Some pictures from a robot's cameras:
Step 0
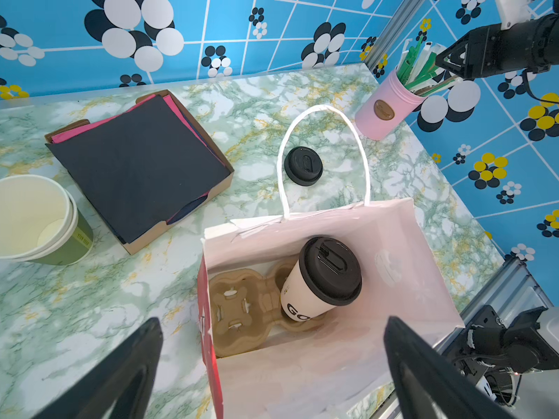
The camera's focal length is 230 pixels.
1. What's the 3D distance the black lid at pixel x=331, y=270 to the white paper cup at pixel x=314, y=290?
2.8 cm
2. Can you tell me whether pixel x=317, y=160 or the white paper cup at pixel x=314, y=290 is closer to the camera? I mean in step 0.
The white paper cup at pixel x=314, y=290
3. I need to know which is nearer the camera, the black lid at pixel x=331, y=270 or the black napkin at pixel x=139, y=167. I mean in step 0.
The black lid
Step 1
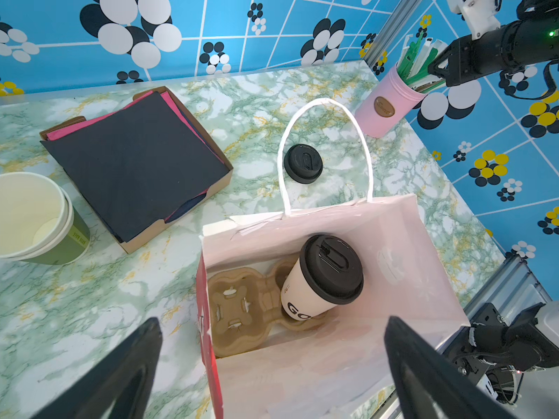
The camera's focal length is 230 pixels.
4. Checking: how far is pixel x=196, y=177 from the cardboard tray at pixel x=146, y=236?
11.1 cm
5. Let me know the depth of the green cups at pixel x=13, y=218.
25.1 cm
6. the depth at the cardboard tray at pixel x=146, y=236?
33.2 cm
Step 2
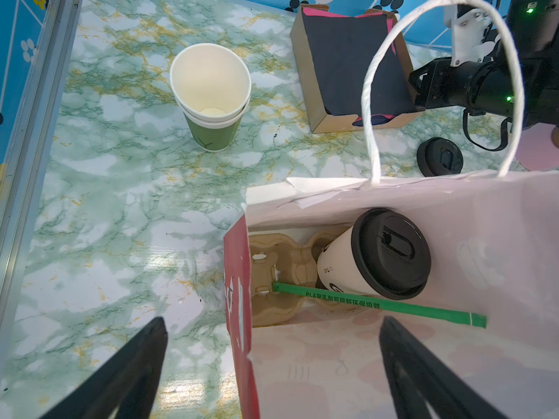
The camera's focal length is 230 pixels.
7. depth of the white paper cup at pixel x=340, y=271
27.8 cm
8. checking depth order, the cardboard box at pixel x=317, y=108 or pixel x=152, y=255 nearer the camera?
Pixel x=152, y=255
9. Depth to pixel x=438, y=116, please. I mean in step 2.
53.1 cm
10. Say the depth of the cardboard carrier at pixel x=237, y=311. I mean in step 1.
33.0 cm
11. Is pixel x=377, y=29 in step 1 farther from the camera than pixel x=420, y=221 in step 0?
Yes
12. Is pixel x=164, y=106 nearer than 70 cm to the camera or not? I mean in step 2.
Yes
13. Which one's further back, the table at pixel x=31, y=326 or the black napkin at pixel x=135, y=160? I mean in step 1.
The black napkin
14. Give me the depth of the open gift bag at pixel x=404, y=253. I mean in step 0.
28.4 cm
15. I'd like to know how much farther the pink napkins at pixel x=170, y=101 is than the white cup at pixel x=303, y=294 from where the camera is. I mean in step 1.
10.9 cm
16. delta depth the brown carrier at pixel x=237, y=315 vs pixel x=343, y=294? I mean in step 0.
7.5 cm
